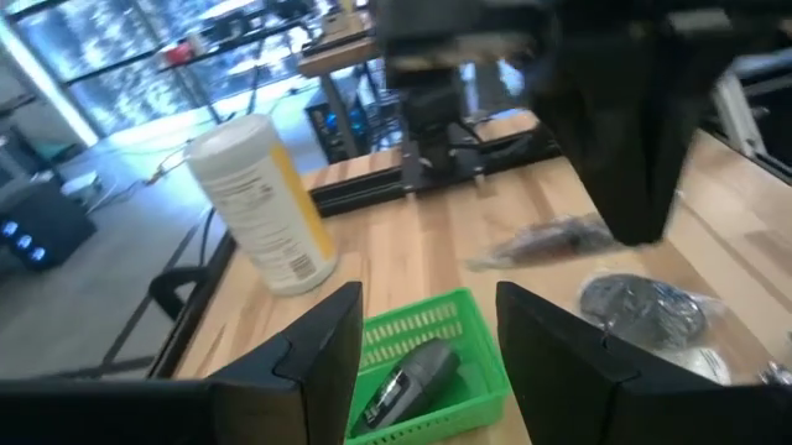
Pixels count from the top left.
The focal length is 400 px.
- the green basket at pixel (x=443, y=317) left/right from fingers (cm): 3 right
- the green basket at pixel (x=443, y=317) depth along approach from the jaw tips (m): 0.23
